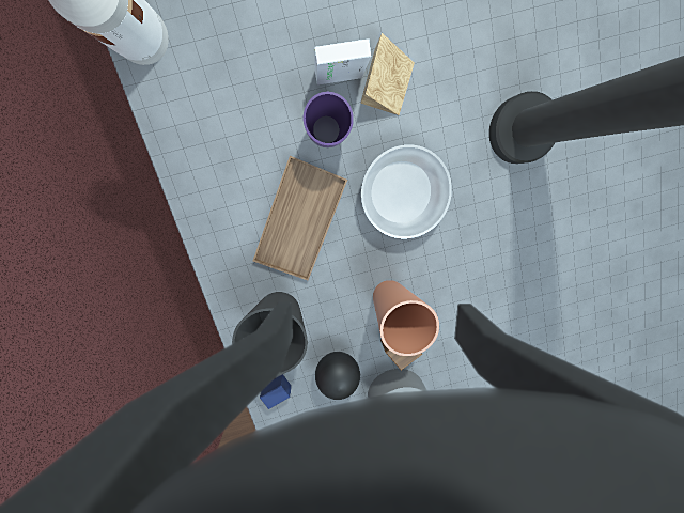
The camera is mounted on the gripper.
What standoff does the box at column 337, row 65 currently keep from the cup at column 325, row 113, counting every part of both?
approximately 1.1 inches

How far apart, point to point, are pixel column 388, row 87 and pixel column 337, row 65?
approximately 3.0 inches

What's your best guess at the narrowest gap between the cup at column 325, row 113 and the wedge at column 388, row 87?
approximately 1.2 inches

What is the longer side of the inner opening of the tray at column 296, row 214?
approximately 5.8 inches

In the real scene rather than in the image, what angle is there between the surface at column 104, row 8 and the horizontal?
approximately 56°

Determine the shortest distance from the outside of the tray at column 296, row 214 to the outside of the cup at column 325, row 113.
approximately 1.1 inches

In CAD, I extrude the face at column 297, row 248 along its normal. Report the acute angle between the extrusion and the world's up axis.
approximately 0°

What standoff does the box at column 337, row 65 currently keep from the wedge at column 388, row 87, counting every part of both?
approximately 0.3 inches

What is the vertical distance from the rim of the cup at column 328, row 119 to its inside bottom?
approximately 2.9 inches

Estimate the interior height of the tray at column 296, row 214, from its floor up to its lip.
approximately 0.3 inches

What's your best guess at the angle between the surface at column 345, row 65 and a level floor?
approximately 90°

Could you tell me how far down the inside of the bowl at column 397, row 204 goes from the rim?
approximately 1.1 inches

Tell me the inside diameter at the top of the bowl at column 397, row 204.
approximately 4.5 inches

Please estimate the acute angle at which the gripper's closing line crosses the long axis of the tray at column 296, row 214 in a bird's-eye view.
approximately 68°

